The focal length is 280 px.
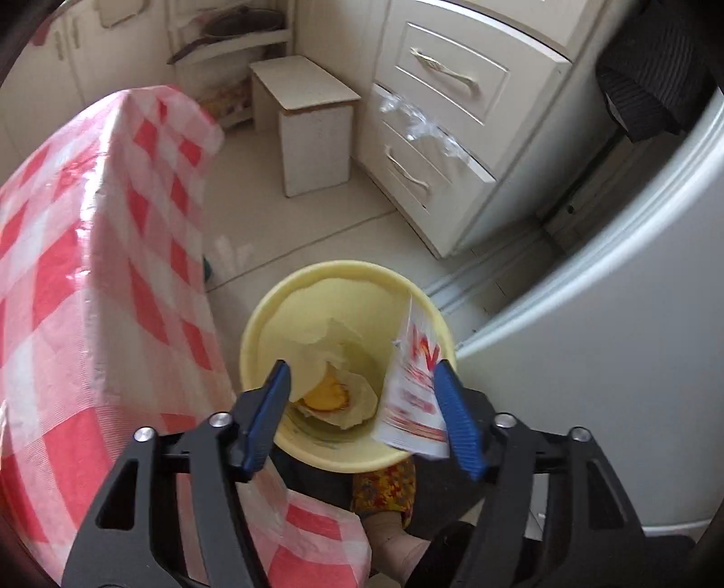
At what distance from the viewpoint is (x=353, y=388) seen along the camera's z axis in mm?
451

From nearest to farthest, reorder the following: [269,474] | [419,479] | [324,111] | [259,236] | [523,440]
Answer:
[523,440] < [269,474] < [419,479] < [324,111] < [259,236]

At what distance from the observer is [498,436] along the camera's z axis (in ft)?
0.219

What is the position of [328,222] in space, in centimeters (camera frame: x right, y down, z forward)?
(-7.6, -17.0, 64.8)

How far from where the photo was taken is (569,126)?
0.954 ft

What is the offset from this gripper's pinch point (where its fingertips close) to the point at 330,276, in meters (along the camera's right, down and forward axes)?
(-0.033, -0.054, 0.178)

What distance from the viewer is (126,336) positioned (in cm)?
10.5

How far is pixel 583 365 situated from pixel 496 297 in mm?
457

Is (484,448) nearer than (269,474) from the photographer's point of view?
Yes

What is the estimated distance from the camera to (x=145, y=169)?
0.704 ft

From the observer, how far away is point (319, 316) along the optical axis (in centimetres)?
35.2

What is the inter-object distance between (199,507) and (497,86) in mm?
443

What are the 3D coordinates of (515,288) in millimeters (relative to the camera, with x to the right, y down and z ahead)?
(412, -14, 662)

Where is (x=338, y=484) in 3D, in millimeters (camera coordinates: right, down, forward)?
(-39, 340, 414)

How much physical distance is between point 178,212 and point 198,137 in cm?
18.2

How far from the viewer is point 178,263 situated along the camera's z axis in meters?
0.290

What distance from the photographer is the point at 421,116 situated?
40.0 centimetres

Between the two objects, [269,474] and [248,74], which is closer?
[269,474]

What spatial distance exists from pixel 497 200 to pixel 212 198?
66.5 cm

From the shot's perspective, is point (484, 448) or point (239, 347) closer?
point (484, 448)

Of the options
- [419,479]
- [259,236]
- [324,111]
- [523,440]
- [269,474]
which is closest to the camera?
[523,440]

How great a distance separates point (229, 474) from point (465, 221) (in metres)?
0.487

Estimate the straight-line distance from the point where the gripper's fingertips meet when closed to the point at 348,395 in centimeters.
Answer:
34.6

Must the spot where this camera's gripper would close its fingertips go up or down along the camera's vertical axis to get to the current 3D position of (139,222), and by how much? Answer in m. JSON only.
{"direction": "up", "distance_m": 0.102}

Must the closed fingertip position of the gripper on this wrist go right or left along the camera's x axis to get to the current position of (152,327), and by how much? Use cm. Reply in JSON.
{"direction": "left", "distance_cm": 14.4}

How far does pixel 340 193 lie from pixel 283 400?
66.7cm

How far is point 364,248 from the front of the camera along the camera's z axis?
633 mm
